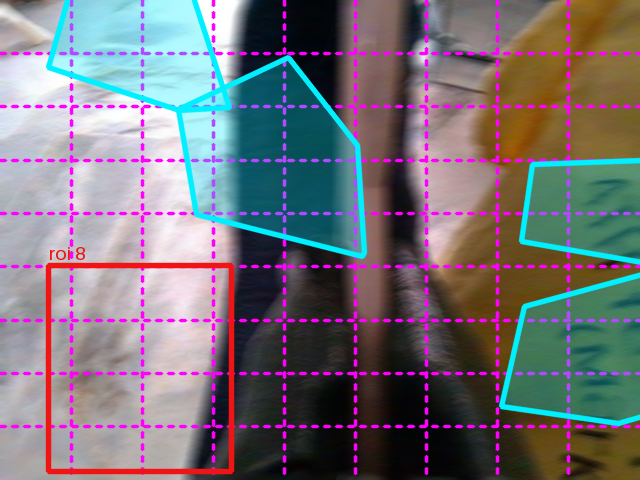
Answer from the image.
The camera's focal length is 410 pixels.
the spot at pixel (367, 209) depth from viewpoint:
76 millimeters.
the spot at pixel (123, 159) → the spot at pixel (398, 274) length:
1159 millimeters.
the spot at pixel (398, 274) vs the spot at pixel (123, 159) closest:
The spot at pixel (398, 274).
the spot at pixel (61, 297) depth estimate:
884 millimeters.
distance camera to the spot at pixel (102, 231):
964 millimeters.
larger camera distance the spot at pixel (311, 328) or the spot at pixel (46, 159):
The spot at pixel (46, 159).
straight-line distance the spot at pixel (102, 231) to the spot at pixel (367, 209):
1030 millimeters.
